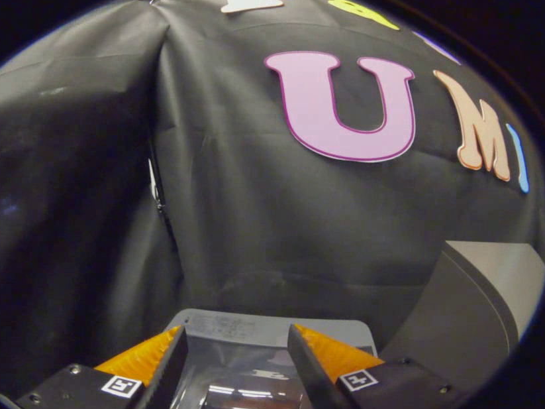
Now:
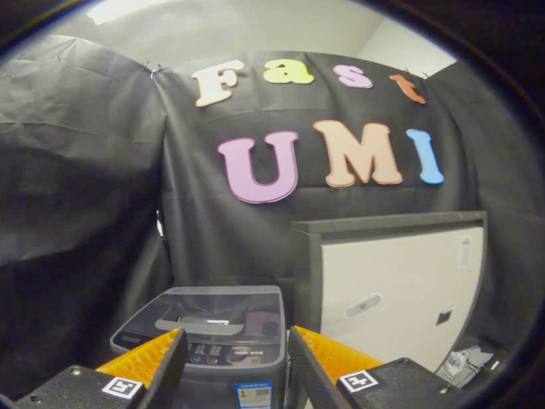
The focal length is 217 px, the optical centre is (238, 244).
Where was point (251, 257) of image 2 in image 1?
[310, 224]
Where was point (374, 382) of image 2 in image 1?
on the gripper
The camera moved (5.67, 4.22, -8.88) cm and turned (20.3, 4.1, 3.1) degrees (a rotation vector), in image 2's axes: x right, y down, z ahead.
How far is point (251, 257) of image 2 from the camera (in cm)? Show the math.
Match in image 1: (310, 224)
Lens distortion: small
Without the rotation = (310, 224) rotated by (-20.3, -4.1, -3.1) degrees = (296, 298)
Parallax in x = 296 - 251 = 45 px
Pixels from centre = 296 - 238 = 58 px
Depth = (focal length * move right - pixels from centre * move ahead) / parallax = (217 * 5.67 - 58 * (-8.88)) / 45 = (1230.39 - (-515.04)) / 45 = 1745.43 / 45 = 38.8 cm
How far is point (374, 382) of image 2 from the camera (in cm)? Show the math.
Match in image 1: it moves with the camera, so can't triangulate
Depth: about 5.5 cm
